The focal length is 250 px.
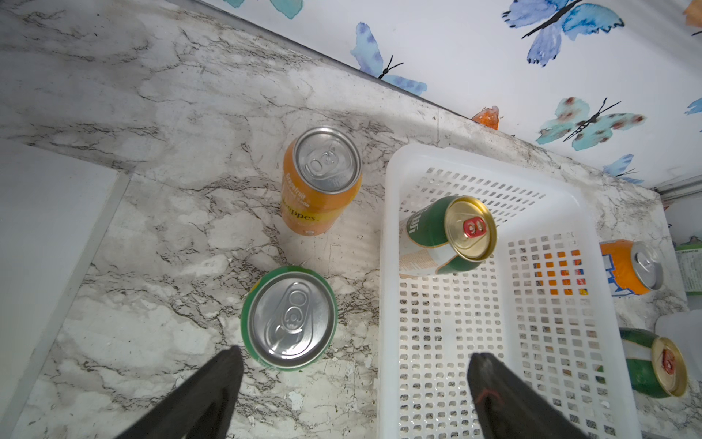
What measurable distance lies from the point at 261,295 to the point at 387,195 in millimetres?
121

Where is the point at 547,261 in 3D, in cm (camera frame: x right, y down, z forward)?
(24.3, 4.4, 30.9)

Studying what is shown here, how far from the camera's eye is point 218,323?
0.24 meters

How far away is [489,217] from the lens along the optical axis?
214 mm

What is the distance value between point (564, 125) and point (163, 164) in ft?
1.95

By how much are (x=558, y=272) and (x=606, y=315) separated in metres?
0.06

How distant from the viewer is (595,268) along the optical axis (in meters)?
0.27

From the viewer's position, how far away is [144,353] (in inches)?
8.49

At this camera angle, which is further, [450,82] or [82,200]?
[450,82]

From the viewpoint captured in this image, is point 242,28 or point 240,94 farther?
point 242,28

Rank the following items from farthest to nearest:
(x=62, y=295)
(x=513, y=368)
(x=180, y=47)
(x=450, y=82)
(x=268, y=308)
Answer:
(x=450, y=82) > (x=513, y=368) > (x=180, y=47) > (x=62, y=295) > (x=268, y=308)

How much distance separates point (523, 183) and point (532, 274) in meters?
0.12

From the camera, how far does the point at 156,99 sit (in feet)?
0.89

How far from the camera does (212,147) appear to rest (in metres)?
0.28

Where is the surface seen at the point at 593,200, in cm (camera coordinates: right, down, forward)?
(45.6, -4.3, 46.9)

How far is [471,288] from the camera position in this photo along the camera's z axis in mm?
333

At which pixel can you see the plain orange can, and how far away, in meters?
[320, 182], 0.183 meters

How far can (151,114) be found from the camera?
0.27m
